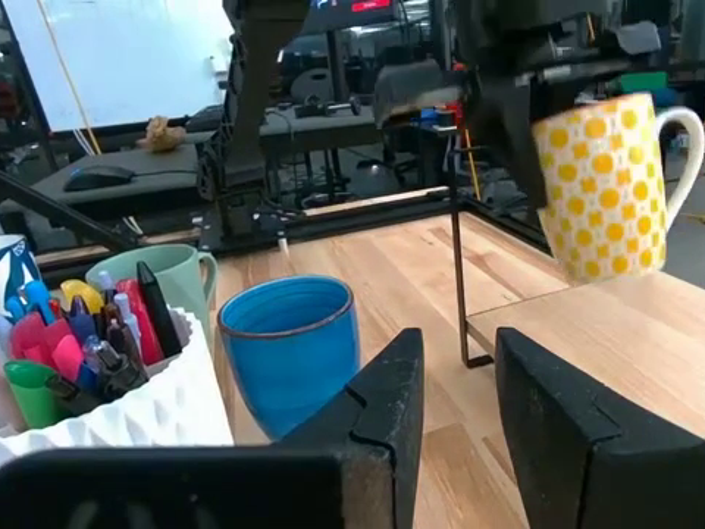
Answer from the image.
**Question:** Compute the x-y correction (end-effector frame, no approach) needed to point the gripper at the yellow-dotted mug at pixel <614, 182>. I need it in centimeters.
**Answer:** 10.3 centimetres to the right, then 0.3 centimetres up

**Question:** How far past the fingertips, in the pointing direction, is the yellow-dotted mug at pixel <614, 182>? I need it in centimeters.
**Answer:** roughly 18.2 centimetres

